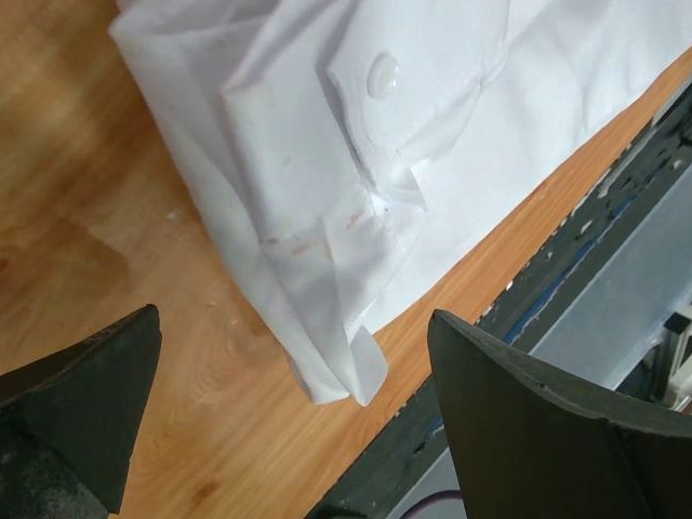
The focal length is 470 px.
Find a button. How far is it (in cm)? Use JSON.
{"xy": [383, 72], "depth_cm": 12.4}
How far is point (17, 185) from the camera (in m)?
0.123
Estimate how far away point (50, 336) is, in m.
0.150
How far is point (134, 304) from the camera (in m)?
0.163
